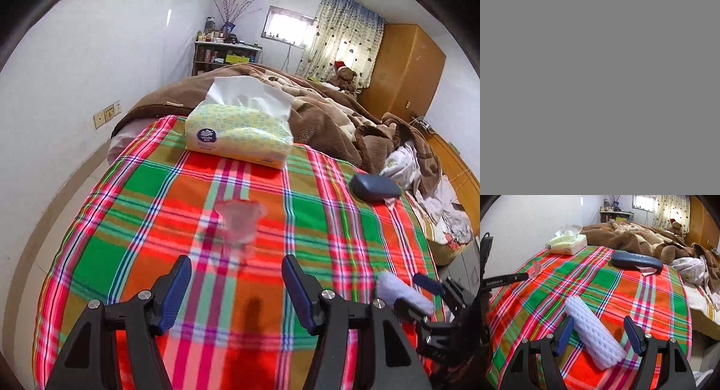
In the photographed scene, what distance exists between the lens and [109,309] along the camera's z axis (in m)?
0.061

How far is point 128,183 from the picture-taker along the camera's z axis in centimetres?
17.5

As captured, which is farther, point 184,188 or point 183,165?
point 183,165

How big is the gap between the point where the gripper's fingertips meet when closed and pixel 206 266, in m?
0.029

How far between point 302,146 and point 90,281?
1.160ft

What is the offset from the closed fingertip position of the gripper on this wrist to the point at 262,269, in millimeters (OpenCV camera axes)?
(21, 15, 18)

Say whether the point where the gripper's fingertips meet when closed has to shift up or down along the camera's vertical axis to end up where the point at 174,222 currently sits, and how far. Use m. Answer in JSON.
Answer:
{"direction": "up", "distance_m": 0.024}

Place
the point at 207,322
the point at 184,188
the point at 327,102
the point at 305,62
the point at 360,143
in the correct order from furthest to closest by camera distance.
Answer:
the point at 305,62 → the point at 327,102 → the point at 360,143 → the point at 184,188 → the point at 207,322

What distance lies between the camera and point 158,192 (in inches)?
7.02

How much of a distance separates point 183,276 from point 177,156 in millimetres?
170

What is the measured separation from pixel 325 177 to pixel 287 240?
5.54 inches

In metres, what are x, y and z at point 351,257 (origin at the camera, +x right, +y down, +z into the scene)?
(0.126, 0.052, 0.171)

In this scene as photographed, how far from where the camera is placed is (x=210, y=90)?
21.5 centimetres

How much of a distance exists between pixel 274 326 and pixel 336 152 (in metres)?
0.411

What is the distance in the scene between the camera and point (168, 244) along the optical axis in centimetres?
14.5

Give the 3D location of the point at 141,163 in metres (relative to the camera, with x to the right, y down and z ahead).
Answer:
(-0.119, -0.059, 0.200)

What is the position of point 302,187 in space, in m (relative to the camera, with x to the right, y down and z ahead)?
(0.084, -0.029, 0.226)

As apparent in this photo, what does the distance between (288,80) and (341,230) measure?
1.257 metres

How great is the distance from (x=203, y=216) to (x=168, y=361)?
0.130 m

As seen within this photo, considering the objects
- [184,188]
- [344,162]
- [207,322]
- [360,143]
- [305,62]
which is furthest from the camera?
[305,62]

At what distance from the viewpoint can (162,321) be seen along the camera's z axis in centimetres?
6.3

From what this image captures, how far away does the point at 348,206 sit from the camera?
220 millimetres

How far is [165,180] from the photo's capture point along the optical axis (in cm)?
19.1

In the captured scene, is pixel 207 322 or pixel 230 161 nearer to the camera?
pixel 207 322

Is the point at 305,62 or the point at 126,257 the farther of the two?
the point at 305,62

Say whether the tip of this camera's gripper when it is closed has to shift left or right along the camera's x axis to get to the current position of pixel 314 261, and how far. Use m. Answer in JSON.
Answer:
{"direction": "right", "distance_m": 0.073}

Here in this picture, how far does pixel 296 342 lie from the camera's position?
0.363 ft
